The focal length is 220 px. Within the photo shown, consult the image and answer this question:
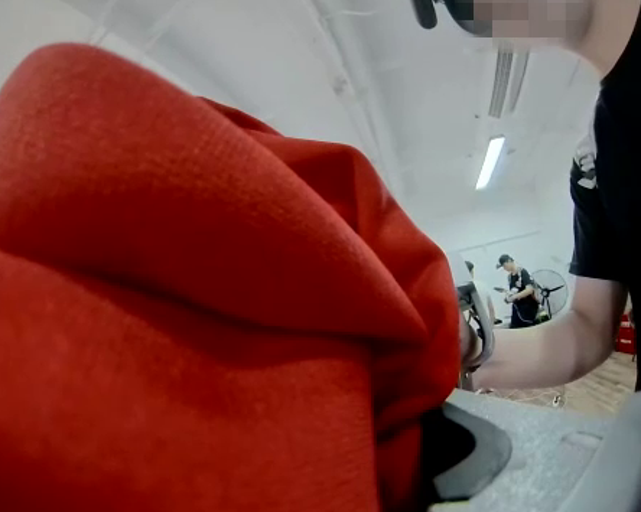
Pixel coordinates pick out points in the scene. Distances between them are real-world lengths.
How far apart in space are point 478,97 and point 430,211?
107.18 inches

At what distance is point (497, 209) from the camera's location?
11.759ft

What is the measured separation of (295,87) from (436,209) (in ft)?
12.164

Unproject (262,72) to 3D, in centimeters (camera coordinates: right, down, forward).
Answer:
(-64.7, -200.1, 197.8)

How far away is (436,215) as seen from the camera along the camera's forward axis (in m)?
4.402

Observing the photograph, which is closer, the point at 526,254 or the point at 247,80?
the point at 247,80

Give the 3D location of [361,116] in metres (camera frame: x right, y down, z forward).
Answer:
(0.469, -1.658, 2.325)

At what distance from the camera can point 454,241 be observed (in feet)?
13.550

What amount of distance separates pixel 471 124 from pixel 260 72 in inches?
109.11

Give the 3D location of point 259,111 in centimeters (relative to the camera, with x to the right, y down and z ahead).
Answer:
(-78.5, -183.9, 248.2)

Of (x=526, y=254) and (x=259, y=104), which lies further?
(x=526, y=254)

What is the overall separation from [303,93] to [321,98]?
0.717 feet

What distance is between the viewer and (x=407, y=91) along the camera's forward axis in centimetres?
209.2

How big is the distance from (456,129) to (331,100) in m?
1.796

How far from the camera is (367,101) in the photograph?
2.164 m

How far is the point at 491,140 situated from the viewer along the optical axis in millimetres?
2026

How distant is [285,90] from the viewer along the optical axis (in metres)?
2.223

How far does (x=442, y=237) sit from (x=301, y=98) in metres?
3.765

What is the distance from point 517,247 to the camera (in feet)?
10.773

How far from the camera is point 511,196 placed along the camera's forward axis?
11.137ft
